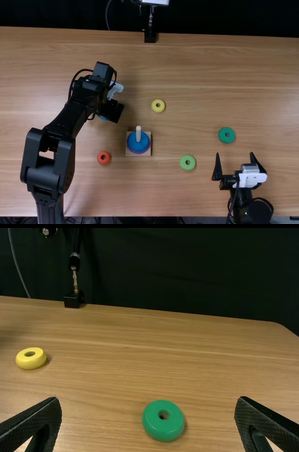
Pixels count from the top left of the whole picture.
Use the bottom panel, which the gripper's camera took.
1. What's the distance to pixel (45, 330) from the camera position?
It's about 0.440 m away.
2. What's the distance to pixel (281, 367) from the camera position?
It's about 0.400 m away.
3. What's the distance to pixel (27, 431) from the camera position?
It's about 0.071 m away.
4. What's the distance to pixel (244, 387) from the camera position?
It's about 0.334 m away.
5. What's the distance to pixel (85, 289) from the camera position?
It's about 0.697 m away.
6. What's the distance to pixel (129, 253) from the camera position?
It's about 0.621 m away.
